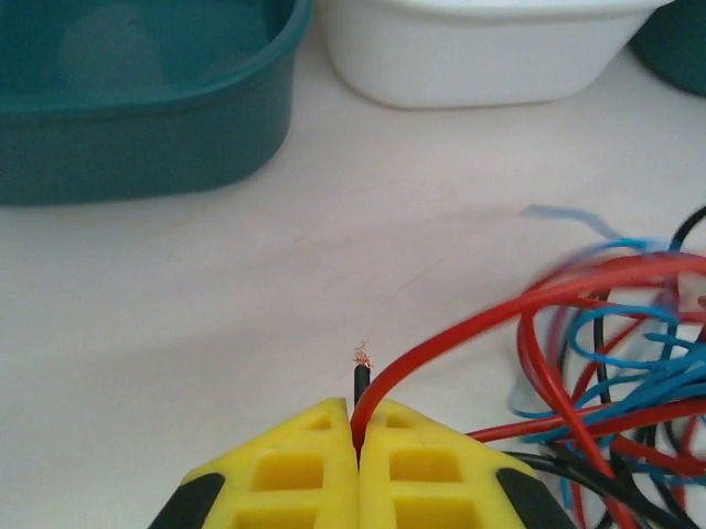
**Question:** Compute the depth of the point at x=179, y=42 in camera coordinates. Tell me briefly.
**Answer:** From the lens, the point at x=179, y=42 is about 21.6 centimeters away.

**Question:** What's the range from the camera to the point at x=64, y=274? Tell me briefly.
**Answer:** The depth of the point at x=64, y=274 is 16.1 centimeters.

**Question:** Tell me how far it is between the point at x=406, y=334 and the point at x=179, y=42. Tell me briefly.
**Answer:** Between the point at x=406, y=334 and the point at x=179, y=42, the distance is 18.2 centimeters.

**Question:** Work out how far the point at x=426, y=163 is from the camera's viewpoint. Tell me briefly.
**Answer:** The point at x=426, y=163 lies at roughly 19.7 centimeters from the camera.

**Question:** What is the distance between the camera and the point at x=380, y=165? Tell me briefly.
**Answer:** Measured from the camera, the point at x=380, y=165 is 19.4 centimeters away.

